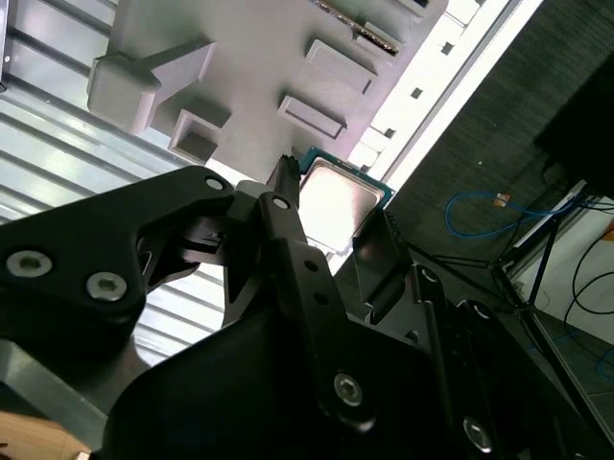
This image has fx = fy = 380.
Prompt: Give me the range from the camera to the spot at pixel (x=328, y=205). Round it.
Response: About 15 centimeters.

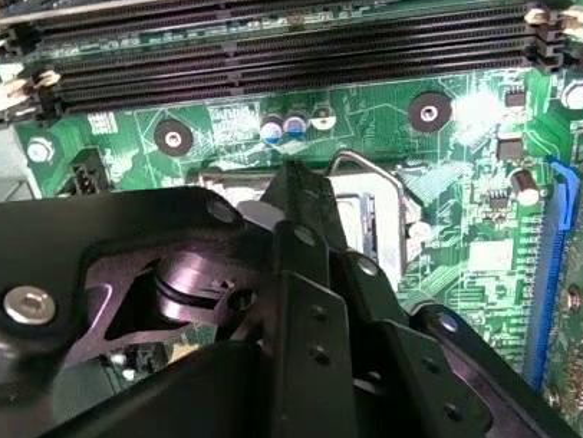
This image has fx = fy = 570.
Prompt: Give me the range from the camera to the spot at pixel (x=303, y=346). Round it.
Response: About 8 centimeters.

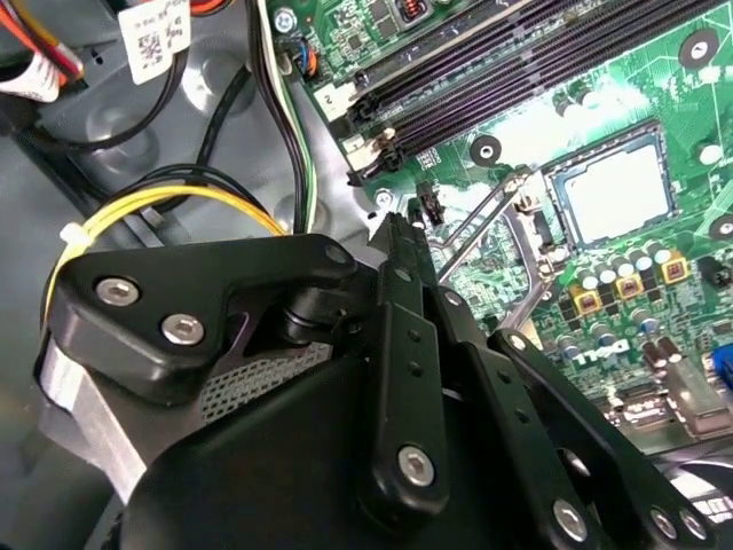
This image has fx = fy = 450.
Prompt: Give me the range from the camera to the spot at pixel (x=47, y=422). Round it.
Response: About 8 centimeters.

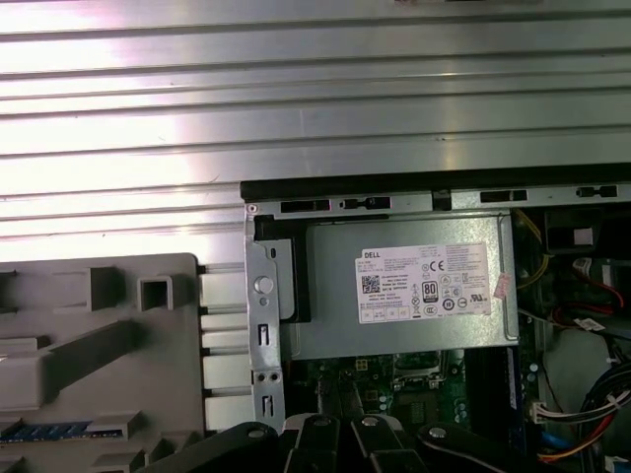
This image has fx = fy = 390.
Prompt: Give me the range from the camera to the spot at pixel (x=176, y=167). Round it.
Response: About 38 centimeters.

